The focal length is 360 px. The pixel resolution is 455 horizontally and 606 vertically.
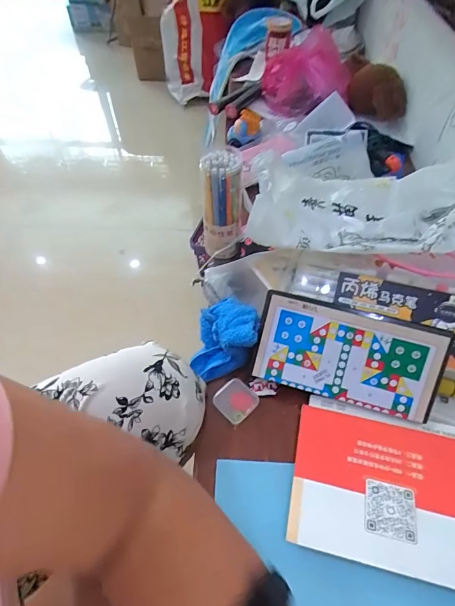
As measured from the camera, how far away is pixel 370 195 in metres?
0.529

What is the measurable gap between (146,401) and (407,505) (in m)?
0.290

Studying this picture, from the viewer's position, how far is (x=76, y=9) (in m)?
1.647

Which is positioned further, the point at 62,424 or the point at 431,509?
the point at 431,509

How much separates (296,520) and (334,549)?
0.135 feet

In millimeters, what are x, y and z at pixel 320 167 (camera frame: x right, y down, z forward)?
(169, -248, 657)

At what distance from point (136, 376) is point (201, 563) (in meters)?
0.219

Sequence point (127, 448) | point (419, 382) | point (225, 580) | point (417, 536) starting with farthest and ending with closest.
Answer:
point (419, 382) > point (417, 536) > point (127, 448) > point (225, 580)

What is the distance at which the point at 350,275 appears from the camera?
1.539 feet

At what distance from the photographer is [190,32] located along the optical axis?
1.372m

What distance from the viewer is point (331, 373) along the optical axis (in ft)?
1.417

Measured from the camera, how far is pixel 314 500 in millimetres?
376

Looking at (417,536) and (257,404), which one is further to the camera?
(257,404)

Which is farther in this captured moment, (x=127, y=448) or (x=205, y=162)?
(x=205, y=162)

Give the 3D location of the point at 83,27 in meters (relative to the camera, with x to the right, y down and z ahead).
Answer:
(-0.717, -1.369, 1.788)

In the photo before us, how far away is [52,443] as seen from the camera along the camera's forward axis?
7.94 inches

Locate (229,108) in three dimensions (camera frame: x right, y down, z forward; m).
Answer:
(0.004, -0.455, 0.842)

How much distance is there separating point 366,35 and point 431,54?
522 mm

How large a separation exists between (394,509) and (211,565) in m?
0.260

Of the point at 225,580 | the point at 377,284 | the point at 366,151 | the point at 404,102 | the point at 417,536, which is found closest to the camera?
the point at 225,580

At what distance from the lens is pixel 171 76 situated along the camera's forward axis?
4.988ft

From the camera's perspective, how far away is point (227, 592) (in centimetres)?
19.3

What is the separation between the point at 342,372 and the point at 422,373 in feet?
0.282
